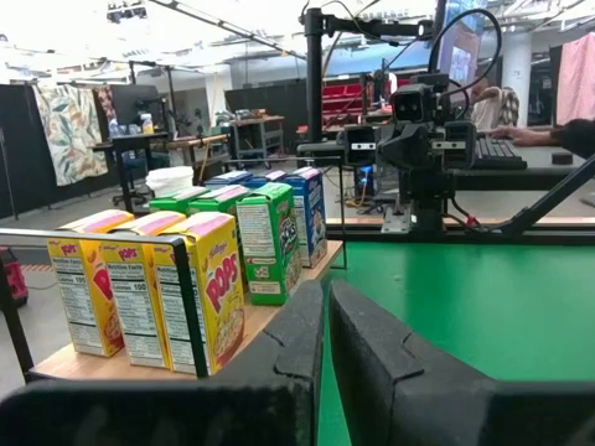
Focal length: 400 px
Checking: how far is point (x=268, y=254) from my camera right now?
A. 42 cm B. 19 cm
A. 42 cm
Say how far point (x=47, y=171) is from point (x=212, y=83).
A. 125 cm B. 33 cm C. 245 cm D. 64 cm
C. 245 cm
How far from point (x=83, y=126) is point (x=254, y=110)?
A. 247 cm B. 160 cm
A. 247 cm
